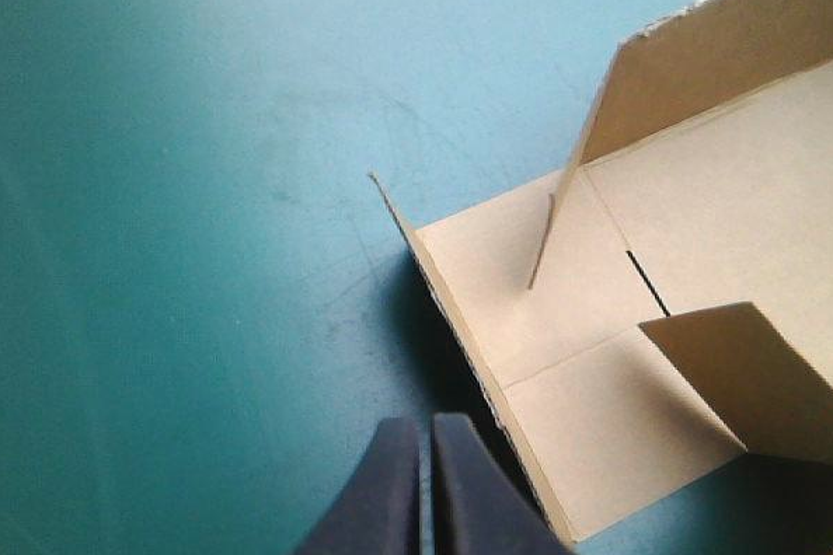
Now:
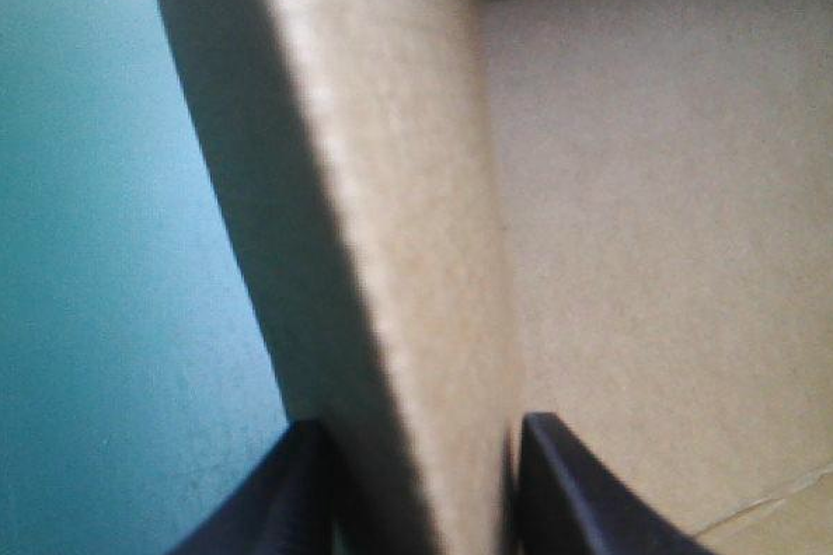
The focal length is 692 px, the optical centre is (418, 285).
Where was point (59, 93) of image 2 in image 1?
out of view
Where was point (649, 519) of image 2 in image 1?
on the gripper
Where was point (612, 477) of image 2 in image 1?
on the gripper
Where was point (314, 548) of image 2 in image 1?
on the gripper
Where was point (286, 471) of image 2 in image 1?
on the gripper
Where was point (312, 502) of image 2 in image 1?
on the gripper
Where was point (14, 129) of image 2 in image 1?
out of view
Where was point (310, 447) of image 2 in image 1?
on the gripper
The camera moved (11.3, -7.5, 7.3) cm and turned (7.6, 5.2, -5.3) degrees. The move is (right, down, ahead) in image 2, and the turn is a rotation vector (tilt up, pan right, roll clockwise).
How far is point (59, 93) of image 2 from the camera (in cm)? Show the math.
Match in image 1: out of view, so can't triangulate
Depth: about 43.2 cm
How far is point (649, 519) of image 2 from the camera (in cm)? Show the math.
Match in image 1: it moves with the camera, so can't triangulate
Depth: about 8.2 cm
